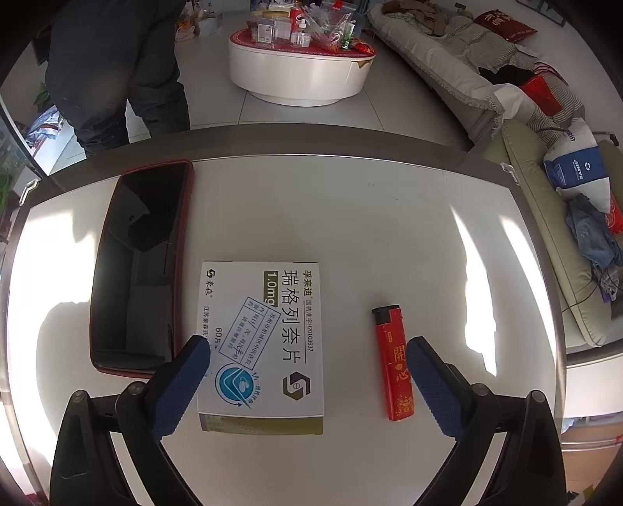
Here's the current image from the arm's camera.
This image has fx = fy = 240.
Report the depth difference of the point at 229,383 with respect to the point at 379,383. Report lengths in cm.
roughly -2.0 centimeters
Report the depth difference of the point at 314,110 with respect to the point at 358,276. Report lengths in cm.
roughly 85.2 centimeters
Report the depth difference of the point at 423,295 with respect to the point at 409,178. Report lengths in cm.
roughly -3.8 centimeters
